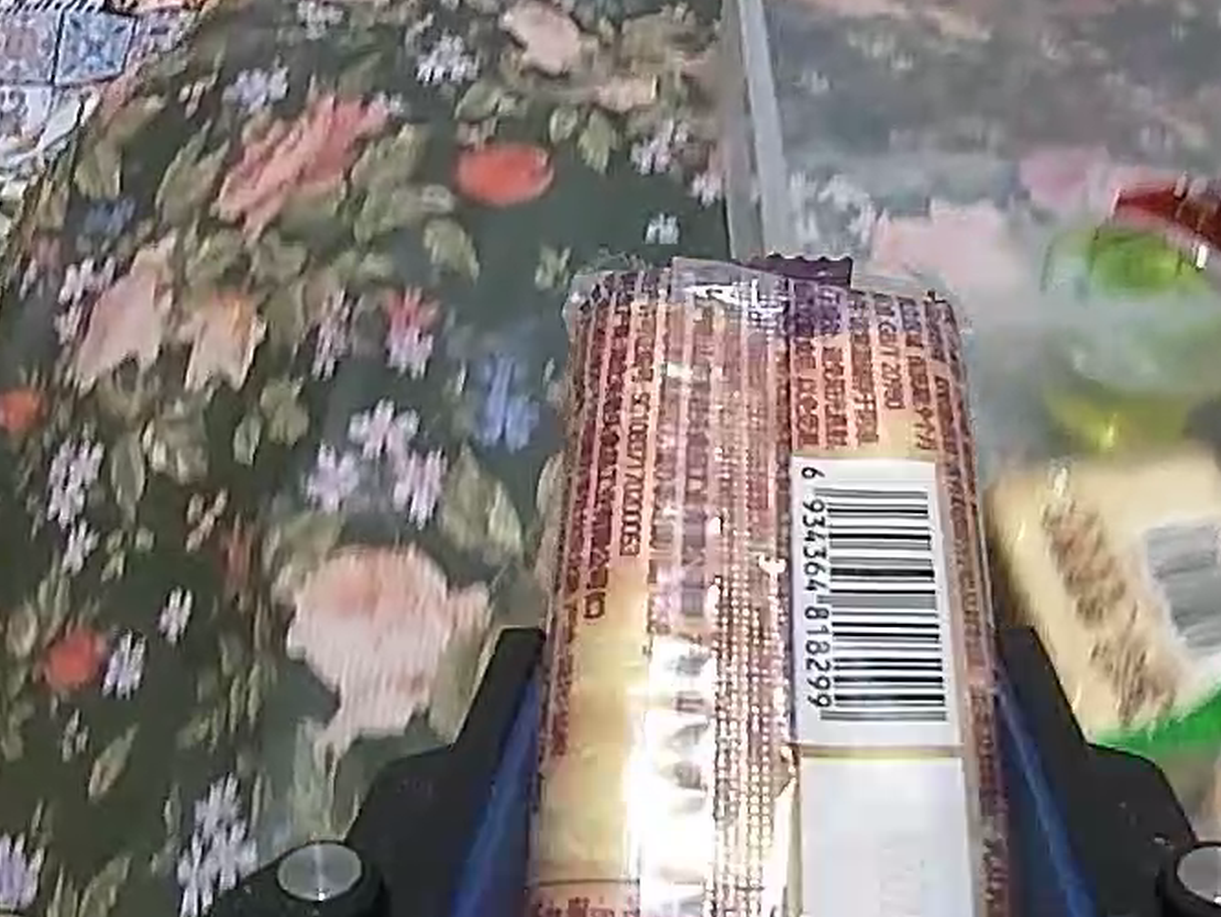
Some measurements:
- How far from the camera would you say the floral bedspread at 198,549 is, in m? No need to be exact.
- 0.25 m.
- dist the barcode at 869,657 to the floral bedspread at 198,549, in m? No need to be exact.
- 0.21 m.
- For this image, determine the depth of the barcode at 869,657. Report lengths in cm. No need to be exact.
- 10 cm.
